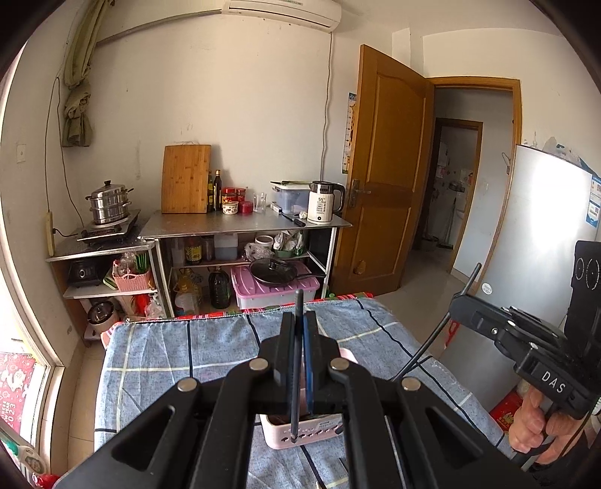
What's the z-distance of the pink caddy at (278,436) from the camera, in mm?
263 millimeters.
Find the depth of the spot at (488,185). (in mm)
1884 millimeters.
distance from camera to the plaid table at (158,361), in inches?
15.8 inches.
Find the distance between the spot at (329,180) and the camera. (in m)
1.713 meters.
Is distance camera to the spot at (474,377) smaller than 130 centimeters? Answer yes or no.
Yes.
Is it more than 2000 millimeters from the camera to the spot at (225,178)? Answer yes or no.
No.
